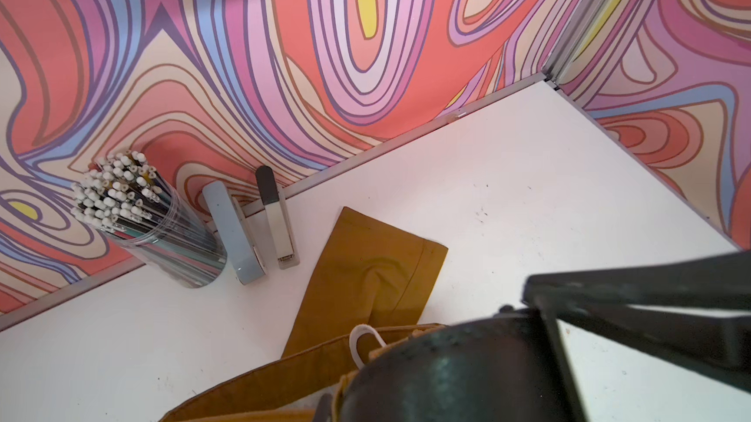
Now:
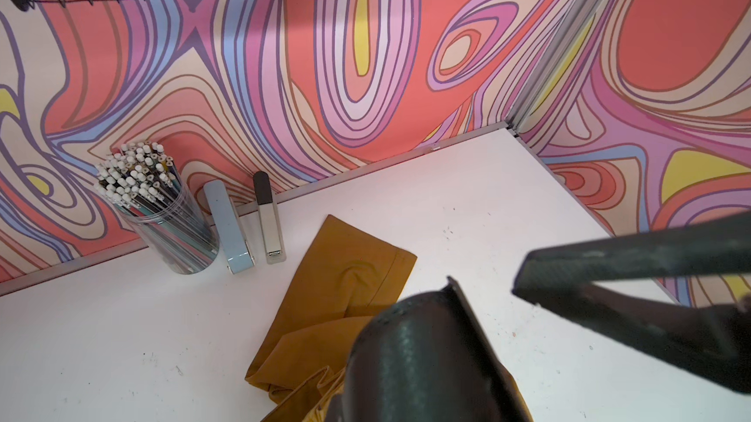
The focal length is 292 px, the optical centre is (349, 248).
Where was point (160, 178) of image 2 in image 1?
[142, 194]
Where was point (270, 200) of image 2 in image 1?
[277, 197]
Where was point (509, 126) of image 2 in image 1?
[547, 77]
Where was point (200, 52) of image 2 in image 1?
[173, 34]
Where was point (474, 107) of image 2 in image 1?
[506, 60]
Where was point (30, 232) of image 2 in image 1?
[28, 259]
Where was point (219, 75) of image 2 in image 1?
[199, 60]
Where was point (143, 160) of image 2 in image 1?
[122, 175]
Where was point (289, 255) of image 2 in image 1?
[303, 257]
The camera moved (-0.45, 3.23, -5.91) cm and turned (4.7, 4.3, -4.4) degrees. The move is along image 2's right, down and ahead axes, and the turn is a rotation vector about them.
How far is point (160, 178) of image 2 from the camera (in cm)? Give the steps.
Match in image 1: (142, 194)
Lens distortion: small
With the camera's turn undone = (142, 194) rotated by (-4.7, -4.3, 4.4) degrees = (115, 199)
Disparity in x = 115 - 160 = -45 px
Pixels from centre = 115 - 349 = -234 px
Depth = (focal length * move right - pixels from centre * move ahead) / disparity = (292 * (-0.45) - (-234) * (-5.91)) / (-45) = (-131.4 - 1382.94) / (-45) = -1514.34 / (-45) = 33.7 cm
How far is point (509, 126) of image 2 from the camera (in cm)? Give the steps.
Match in image 1: (547, 77)
Lens distortion: small, but non-square pixels can throw off triangulation
Depth: about 77.1 cm
